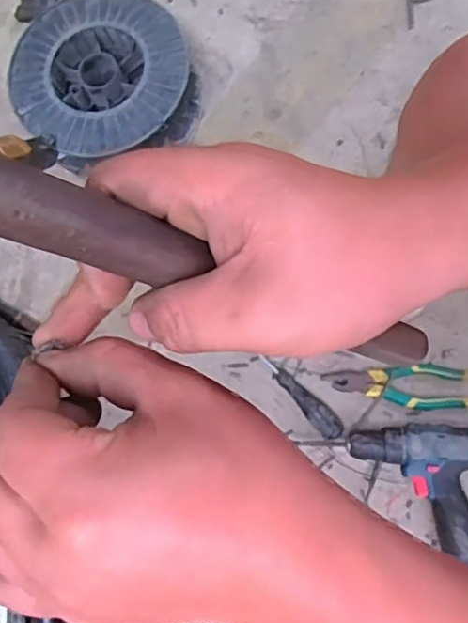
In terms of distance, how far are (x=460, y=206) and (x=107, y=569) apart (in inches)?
6.33

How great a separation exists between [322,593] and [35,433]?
10.2 cm

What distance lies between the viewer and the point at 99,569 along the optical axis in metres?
0.173

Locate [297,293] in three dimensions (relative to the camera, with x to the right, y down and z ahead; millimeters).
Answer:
(20, -6, 187)

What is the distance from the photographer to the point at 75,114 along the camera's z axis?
85.9 cm

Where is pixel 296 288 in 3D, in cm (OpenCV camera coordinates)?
(1.9, -0.7, 18.7)

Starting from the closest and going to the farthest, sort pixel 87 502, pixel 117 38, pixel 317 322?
pixel 87 502 < pixel 317 322 < pixel 117 38

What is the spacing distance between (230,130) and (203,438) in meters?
0.793

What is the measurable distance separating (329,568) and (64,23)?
903 mm

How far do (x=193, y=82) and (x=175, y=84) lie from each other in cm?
12.7

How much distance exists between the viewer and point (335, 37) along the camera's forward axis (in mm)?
968

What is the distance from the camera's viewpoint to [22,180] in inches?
6.65

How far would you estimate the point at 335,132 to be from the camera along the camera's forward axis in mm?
927

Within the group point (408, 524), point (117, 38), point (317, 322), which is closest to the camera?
point (317, 322)

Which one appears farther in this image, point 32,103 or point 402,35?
point 402,35

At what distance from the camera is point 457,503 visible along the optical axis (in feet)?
2.521

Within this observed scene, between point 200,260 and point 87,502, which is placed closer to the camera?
point 87,502

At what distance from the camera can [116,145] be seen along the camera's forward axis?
0.834m

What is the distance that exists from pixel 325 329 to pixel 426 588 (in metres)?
0.088

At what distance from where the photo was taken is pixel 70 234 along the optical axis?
0.179 metres

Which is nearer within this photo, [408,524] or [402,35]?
[408,524]

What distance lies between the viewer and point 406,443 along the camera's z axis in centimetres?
79.0

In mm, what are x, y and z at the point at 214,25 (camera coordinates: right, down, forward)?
(-32, -477, 979)
